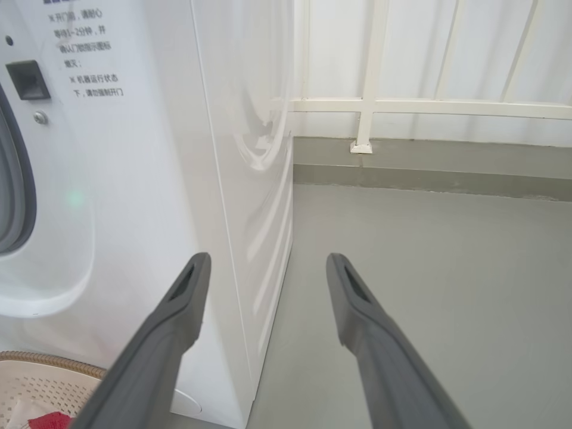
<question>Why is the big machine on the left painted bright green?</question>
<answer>It's white, not green.</answer>
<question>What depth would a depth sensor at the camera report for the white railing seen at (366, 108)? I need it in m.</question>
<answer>As far as I can tell, the white railing seen at (366, 108) is 1.055 m from the camera.</answer>
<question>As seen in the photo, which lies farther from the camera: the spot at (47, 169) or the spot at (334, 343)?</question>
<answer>Of the two, the spot at (47, 169) and the spot at (334, 343), the farther is the spot at (334, 343).</answer>
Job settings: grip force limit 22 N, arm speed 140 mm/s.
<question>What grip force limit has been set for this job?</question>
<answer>The grip force limit is set to 22 N.</answer>
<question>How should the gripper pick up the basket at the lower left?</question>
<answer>Grip it gently by its rim and keep it level so the contents don't spill out.</answer>
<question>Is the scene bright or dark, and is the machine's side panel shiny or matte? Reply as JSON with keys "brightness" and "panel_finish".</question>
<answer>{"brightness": "bright", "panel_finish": "shiny"}</answer>
